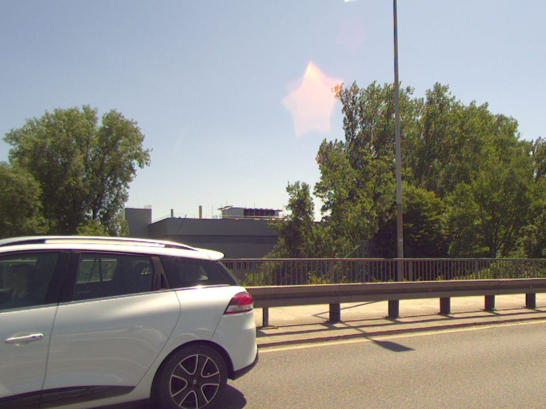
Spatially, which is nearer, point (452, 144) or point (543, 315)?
point (543, 315)

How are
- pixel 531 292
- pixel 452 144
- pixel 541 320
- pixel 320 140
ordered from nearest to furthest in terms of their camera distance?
pixel 541 320 < pixel 531 292 < pixel 452 144 < pixel 320 140

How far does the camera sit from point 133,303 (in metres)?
3.89

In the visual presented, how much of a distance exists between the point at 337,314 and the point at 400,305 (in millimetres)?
2395

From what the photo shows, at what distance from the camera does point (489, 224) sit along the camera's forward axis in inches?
1677

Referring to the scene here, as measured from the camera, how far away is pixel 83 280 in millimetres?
4115

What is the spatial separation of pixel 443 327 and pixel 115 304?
6.14 meters

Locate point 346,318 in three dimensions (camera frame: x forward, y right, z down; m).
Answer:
(8.44, 1.28, 1.89)

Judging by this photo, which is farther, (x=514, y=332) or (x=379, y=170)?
(x=379, y=170)

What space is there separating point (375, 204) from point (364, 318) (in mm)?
37001

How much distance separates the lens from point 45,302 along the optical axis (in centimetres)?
383

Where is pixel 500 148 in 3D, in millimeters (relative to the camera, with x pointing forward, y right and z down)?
(66935, 31152, -7353)

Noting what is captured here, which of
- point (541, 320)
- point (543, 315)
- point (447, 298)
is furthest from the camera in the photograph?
point (447, 298)

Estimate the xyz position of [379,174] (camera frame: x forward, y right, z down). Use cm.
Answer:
(4496, 973, -263)

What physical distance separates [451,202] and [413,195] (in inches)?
167

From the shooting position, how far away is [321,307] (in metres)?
9.96

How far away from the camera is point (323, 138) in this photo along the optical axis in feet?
248

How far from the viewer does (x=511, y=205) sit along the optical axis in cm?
4404

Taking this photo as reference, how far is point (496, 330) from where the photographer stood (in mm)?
7945

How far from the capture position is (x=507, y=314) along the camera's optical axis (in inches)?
368

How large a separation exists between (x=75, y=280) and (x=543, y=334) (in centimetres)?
695

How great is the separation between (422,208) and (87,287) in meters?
45.1

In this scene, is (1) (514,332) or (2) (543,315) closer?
(1) (514,332)
